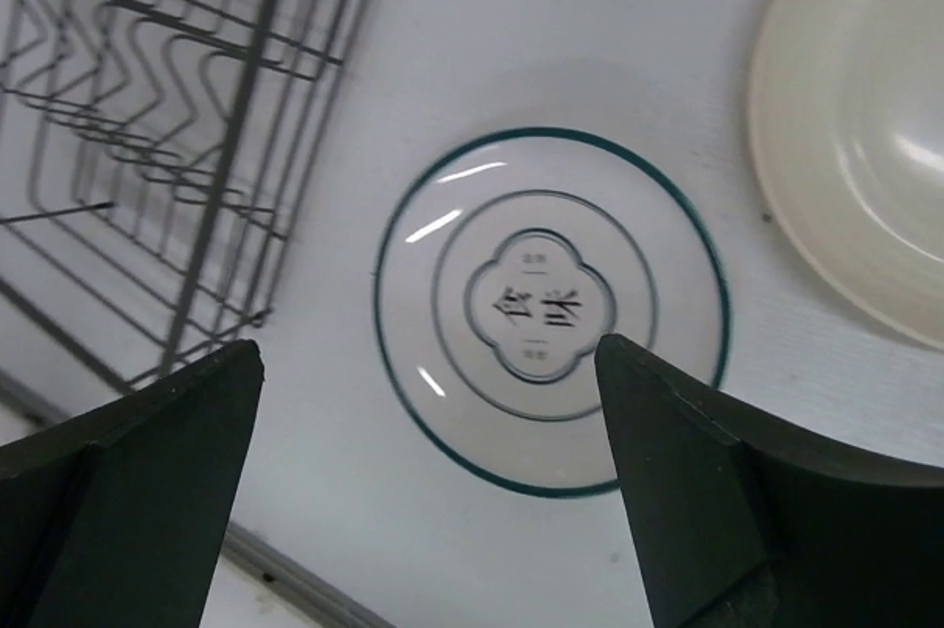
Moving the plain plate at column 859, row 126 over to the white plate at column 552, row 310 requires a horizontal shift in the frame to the left.
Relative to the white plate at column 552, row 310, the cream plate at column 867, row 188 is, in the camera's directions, 12.0 centimeters right, 5.4 centimeters up and 6.2 centimeters back.
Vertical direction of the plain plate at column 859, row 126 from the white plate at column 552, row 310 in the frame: up
